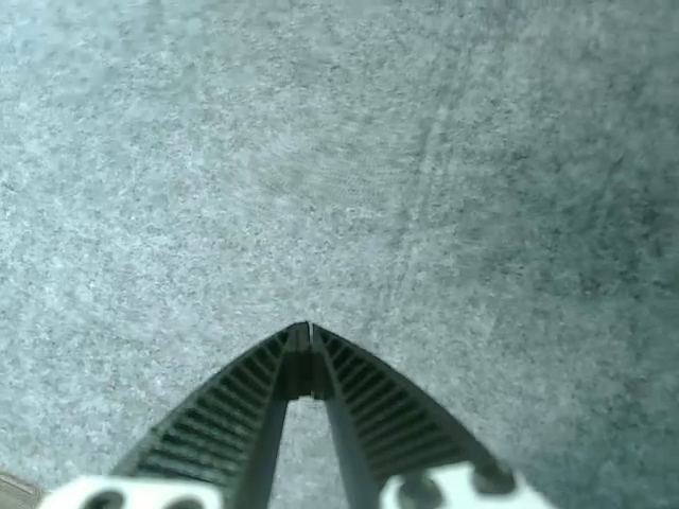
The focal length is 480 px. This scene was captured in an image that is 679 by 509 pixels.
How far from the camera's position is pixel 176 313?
0.815 ft

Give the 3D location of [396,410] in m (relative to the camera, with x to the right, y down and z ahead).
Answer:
(0.012, 0.031, 0.095)

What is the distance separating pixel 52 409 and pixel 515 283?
0.829 ft

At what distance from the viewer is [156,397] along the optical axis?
0.253 metres

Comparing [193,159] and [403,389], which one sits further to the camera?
[193,159]

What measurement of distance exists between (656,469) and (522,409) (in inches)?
2.34

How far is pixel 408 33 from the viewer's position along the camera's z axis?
0.218 metres

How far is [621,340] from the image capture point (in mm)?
208

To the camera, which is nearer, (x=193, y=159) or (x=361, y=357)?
(x=361, y=357)

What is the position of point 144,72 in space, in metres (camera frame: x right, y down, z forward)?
(-0.098, -0.093, 0.245)

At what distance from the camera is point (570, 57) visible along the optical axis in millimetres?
206

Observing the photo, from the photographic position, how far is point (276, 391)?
108 mm

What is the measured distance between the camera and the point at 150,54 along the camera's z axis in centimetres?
24.4

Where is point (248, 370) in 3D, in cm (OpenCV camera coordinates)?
(-2.0, 2.7, 11.1)

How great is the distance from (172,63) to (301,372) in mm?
190

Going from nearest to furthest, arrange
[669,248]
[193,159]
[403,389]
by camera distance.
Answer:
[403,389]
[669,248]
[193,159]

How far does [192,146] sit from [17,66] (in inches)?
4.47

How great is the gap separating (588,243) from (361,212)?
0.100 meters

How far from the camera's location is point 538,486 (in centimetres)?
21.5

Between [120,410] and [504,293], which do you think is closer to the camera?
[504,293]

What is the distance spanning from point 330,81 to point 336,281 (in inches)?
3.75

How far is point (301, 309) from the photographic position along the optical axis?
0.772ft

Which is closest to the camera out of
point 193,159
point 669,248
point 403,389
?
point 403,389
